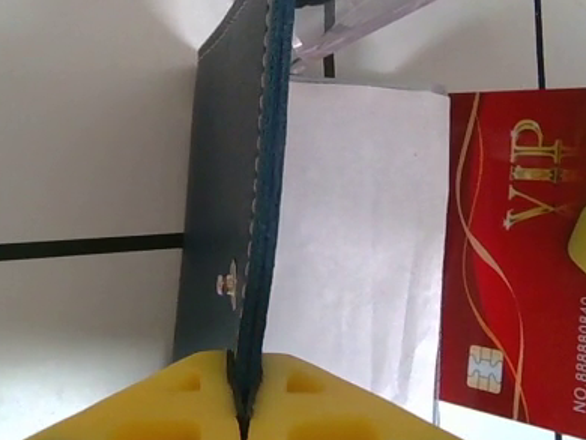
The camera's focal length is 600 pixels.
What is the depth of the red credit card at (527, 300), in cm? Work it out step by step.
Real span ≈ 8.4 cm
Opposite edges: (522, 421), (537, 91)
Span in the image = sqrt((537 - 522)^2 + (421 - 91)^2) = 330 px
Distance from the camera = focal length * real span / span in the image = 600 * 8.4 / 330 = 15.3 cm
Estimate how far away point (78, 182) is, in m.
0.146
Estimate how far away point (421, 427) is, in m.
0.068
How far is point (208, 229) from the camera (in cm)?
11.9
